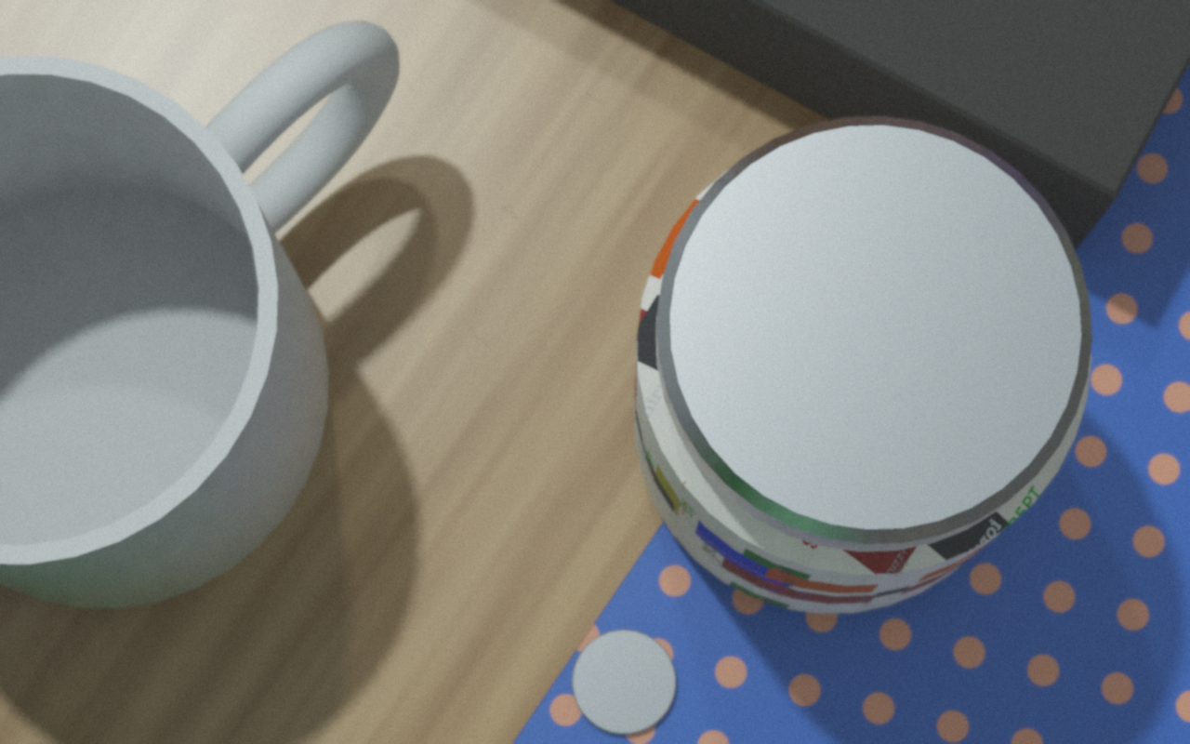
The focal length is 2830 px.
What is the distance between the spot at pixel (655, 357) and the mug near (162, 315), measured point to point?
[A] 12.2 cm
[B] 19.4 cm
[A]
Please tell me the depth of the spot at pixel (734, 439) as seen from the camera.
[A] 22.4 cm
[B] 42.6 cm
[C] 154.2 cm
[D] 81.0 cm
[B]
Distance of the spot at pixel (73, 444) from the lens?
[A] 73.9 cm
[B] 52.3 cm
[B]
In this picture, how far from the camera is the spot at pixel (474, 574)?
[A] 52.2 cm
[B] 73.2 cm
[A]
